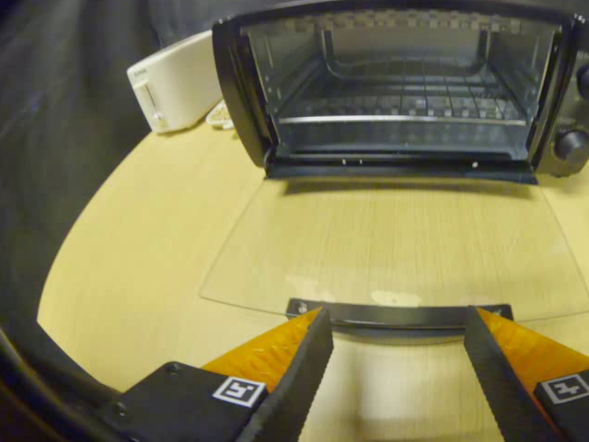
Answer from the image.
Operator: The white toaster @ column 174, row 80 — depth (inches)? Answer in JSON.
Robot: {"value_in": 16.7}
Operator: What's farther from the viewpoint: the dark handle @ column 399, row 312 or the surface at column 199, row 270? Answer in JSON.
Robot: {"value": "surface at column 199, row 270"}
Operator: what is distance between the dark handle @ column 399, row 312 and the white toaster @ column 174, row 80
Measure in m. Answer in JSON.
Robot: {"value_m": 0.494}
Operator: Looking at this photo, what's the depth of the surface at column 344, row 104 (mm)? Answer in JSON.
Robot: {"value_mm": 314}
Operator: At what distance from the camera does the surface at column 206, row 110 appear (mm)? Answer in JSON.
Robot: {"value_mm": 507}
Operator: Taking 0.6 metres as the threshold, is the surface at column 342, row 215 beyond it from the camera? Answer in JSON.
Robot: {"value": false}
